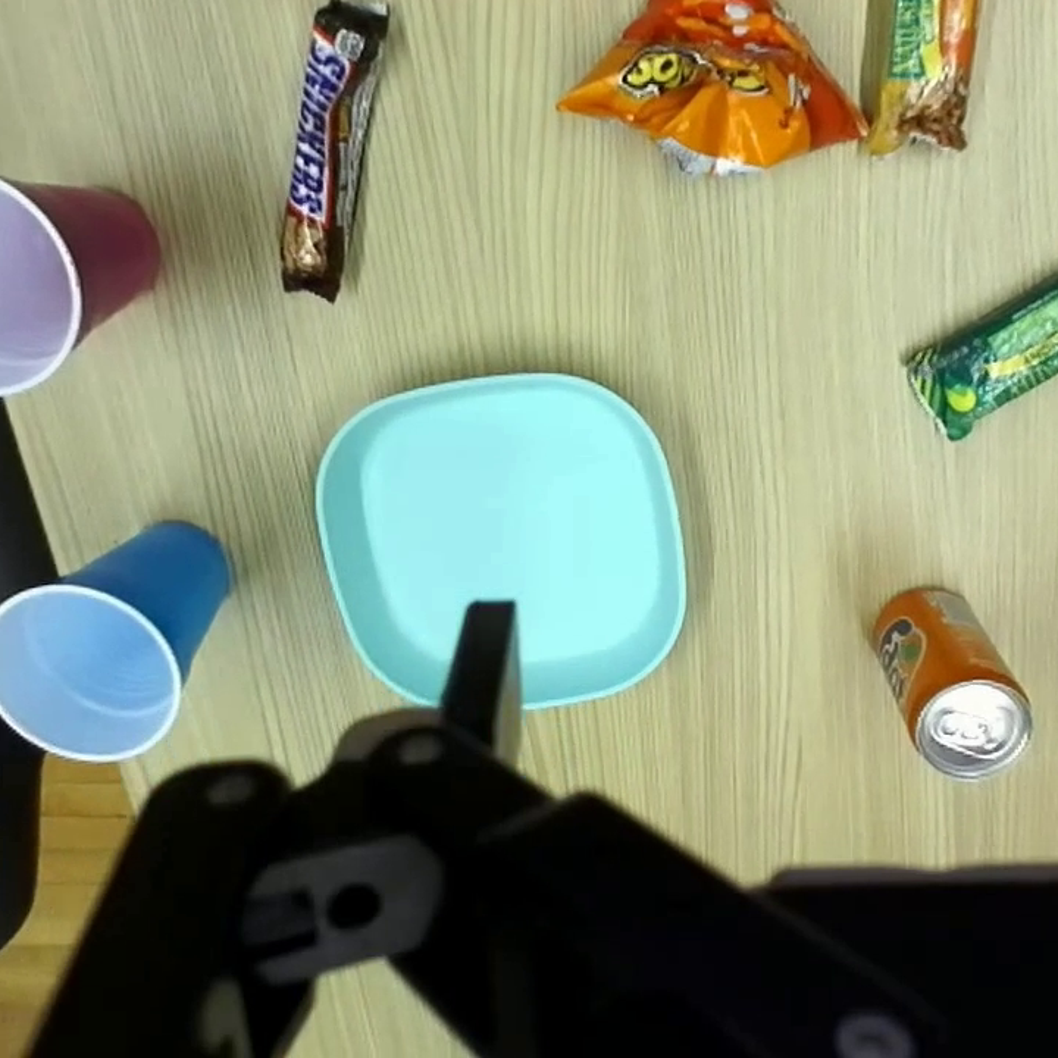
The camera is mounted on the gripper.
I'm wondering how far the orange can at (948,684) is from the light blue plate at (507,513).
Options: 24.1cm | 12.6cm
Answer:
24.1cm
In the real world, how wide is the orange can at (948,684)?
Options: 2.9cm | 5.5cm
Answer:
5.5cm
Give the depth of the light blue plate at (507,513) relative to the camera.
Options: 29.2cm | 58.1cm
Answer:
58.1cm
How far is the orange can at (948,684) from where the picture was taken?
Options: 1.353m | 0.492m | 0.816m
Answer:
0.492m
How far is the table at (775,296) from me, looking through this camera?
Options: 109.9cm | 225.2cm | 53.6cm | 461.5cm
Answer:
53.6cm
